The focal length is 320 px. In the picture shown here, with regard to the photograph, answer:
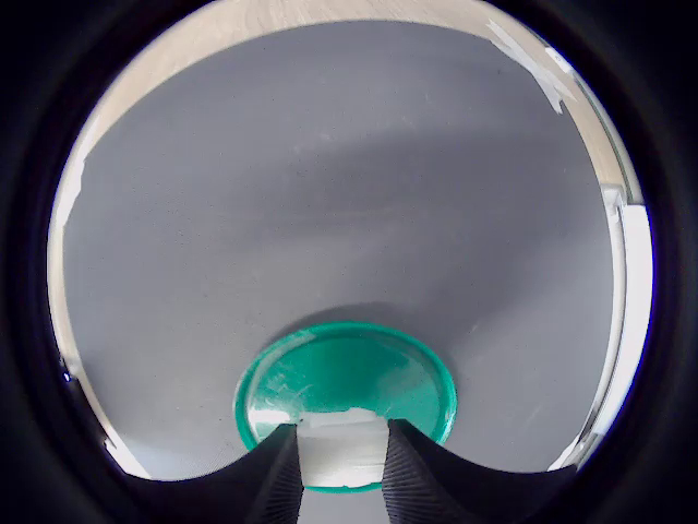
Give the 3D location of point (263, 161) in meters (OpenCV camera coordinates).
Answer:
(-0.033, -0.040, 0.103)

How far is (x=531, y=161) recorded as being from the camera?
0.371ft

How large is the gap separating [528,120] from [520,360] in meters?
0.125

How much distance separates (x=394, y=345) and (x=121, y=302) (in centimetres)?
12.4

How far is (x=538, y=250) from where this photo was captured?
0.375ft

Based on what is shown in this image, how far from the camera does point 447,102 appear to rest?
0.355 feet

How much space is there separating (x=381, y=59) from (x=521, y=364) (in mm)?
157

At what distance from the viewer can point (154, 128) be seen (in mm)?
95

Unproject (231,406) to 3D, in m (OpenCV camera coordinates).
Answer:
(-0.049, 0.056, 0.105)

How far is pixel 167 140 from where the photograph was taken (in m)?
0.097

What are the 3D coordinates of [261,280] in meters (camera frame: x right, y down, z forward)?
(-0.031, 0.003, 0.104)

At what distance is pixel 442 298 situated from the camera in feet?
0.362

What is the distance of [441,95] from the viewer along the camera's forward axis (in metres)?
0.108

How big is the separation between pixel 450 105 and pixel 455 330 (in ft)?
0.315

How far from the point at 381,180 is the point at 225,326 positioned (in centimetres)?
7.8

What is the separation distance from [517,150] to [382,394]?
12.4 cm

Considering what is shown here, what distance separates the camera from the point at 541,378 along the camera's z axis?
0.388 ft

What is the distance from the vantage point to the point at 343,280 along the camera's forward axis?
107 mm
